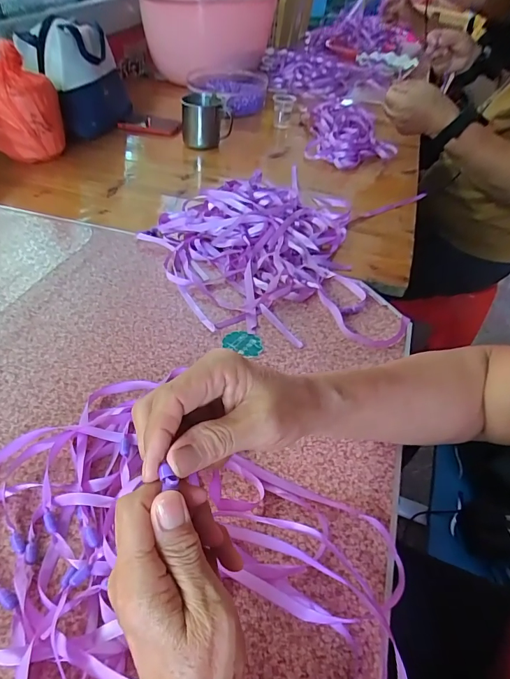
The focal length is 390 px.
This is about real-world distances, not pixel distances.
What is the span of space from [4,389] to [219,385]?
0.276 metres

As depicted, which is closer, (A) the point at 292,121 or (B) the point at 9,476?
(B) the point at 9,476

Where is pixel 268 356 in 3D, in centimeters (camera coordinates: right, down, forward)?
(1.2, 2.4, 44.3)

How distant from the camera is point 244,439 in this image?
21.4cm

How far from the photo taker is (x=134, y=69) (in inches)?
49.17

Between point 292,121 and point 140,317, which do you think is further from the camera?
point 292,121

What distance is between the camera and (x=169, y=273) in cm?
52.3

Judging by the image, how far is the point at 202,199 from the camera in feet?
2.142

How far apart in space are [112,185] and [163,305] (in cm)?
35.9

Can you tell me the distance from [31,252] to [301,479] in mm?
488

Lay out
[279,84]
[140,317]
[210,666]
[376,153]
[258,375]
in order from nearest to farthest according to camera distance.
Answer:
1. [210,666]
2. [258,375]
3. [140,317]
4. [376,153]
5. [279,84]

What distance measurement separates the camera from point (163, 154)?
2.774 feet

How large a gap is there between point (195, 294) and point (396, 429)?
294 millimetres

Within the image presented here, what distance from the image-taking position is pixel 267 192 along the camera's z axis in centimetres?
65.9

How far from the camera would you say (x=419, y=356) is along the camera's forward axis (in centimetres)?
37.1

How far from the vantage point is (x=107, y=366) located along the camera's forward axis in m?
0.404

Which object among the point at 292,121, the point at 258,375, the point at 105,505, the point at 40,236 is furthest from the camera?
the point at 292,121

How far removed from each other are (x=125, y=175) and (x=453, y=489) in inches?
33.38

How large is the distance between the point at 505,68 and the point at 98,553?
4.059 ft

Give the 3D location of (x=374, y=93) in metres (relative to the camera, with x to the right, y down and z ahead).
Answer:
(0.289, -0.609, 1.192)

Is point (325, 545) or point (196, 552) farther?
point (325, 545)

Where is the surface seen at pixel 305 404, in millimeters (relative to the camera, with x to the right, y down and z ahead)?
(30, 44, 248)

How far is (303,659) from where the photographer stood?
9.11 inches
